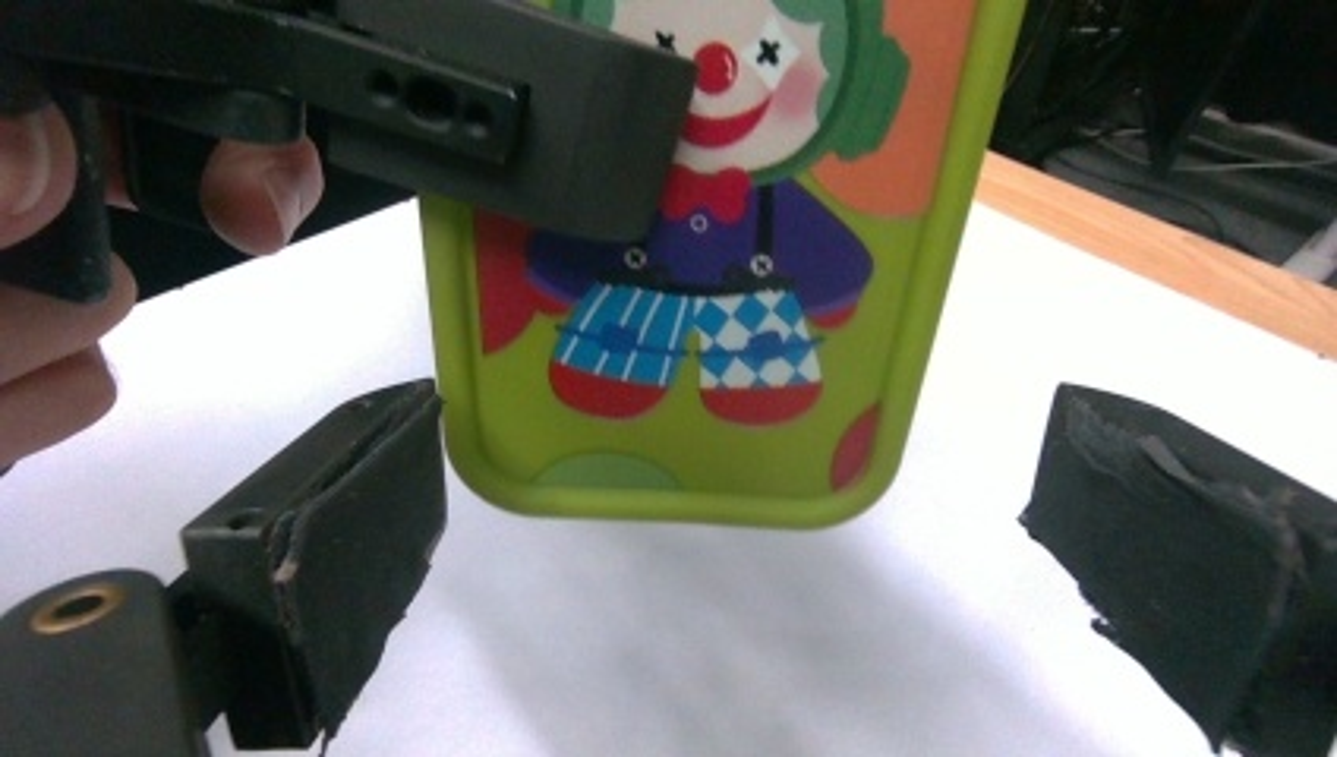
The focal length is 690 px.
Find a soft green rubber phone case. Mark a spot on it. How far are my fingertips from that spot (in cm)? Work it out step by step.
Where the fingertips would meet: pixel (721, 416), depth ≈ 11.2 cm
Soft green rubber phone case: pixel (679, 370), depth ≈ 9.5 cm
Forward = object depth - fingertip depth = 9.5 - 11.2 = -1.7 cm
Right of the fingertips ≈ -0.7 cm
Down from the fingertips ≈ -0.7 cm
Total distance = √(forward² + right² + down²) = √((-1.7)² + (-0.7)² + (-0.7)²) = 2.0 cm
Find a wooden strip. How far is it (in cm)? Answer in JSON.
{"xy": [1240, 285], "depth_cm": 37.4}
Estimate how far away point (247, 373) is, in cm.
30.7
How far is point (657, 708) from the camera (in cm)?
20.9
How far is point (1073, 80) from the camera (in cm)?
152.4
